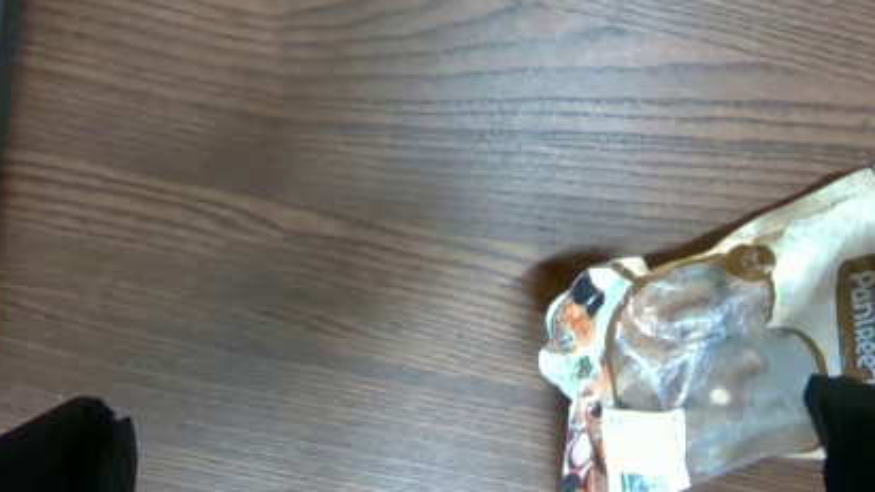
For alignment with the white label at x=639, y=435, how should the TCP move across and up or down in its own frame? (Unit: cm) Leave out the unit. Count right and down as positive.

(8.8, 17.6)

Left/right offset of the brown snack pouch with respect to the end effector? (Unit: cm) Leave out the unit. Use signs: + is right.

11.3

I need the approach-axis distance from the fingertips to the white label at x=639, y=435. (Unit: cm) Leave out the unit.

17.6

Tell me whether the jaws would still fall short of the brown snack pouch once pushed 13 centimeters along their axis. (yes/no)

Yes

